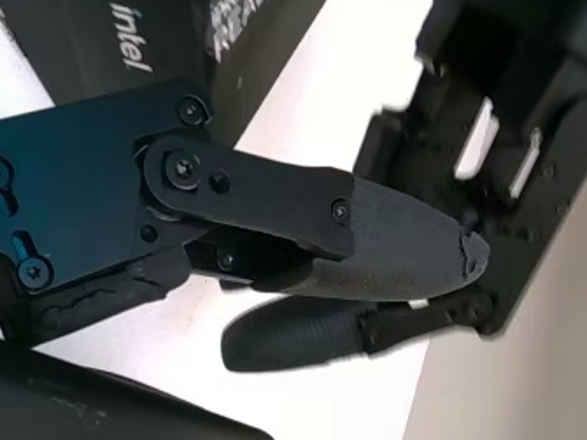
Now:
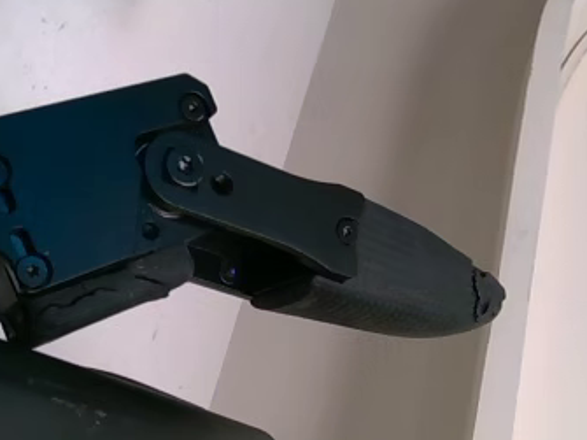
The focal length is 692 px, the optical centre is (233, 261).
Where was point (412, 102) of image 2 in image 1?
[565, 249]
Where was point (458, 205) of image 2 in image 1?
out of view
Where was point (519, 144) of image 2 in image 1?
out of view
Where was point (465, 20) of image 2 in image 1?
out of view
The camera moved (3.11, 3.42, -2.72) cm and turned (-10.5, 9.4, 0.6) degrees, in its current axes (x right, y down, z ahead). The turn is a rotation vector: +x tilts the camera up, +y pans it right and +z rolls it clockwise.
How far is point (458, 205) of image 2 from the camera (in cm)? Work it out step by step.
Same point in image 1: out of view, so can't triangulate
Estimated depth ~ 89.6 cm
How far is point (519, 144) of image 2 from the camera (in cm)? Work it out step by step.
Same point in image 1: out of view, so can't triangulate
Estimated depth ~ 76.4 cm
